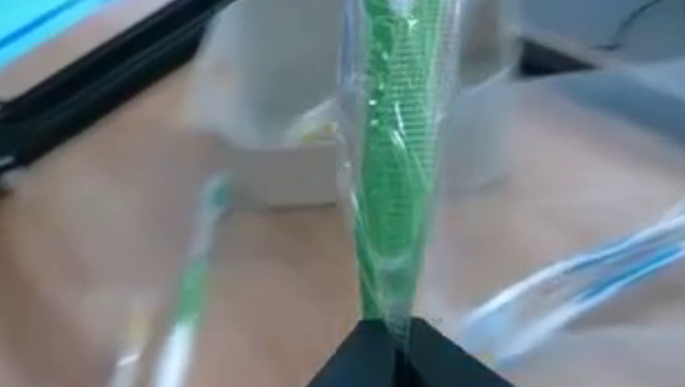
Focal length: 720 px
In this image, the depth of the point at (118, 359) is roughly 411 mm.
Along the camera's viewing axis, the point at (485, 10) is 443 mm out.
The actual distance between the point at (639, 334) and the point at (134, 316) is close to 282 mm.
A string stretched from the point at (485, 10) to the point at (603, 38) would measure 1567 mm.
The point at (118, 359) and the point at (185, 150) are 180 mm apart.
